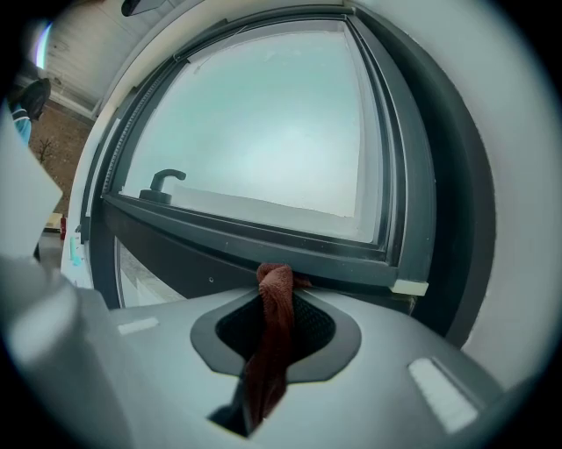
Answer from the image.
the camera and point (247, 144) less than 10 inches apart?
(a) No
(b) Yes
(b)
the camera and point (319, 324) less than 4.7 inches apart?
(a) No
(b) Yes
(b)
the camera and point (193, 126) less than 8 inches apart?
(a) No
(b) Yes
(a)
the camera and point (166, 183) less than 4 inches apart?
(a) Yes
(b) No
(b)
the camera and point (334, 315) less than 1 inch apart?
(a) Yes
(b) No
(b)
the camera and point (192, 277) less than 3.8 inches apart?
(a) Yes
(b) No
(b)
